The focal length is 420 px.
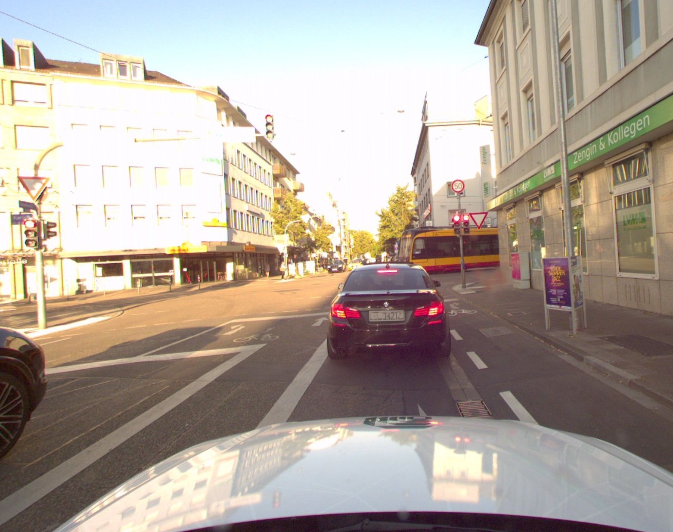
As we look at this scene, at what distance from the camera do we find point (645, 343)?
17.1 feet

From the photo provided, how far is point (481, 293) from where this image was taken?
1437cm

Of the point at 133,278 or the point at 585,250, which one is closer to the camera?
the point at 585,250

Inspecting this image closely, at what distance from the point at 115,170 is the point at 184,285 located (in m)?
10.9

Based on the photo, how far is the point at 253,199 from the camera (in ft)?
155

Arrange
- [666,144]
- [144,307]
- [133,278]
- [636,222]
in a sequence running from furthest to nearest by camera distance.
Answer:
[133,278] > [144,307] > [636,222] > [666,144]

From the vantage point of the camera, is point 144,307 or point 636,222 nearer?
point 636,222

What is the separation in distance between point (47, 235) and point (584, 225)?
3673 centimetres

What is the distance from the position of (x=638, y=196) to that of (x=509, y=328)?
173 inches

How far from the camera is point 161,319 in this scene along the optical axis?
13697 mm

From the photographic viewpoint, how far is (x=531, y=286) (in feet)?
47.2

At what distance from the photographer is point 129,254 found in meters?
33.9

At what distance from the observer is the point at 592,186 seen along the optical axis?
9414mm

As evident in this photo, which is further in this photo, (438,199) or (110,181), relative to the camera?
(438,199)

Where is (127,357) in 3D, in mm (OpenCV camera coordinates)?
(-3424, 1501, 7545)

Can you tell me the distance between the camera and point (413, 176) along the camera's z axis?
7392cm

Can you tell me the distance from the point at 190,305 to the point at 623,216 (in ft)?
50.7

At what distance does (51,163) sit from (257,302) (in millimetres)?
26513

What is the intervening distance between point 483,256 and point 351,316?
27900 millimetres

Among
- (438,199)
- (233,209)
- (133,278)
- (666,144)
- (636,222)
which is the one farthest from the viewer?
(438,199)

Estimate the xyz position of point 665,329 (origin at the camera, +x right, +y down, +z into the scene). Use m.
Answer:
(5.22, 0.99, 6.01)

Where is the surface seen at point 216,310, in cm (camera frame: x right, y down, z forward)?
(-391, 146, 1476)

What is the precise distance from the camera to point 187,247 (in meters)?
35.0
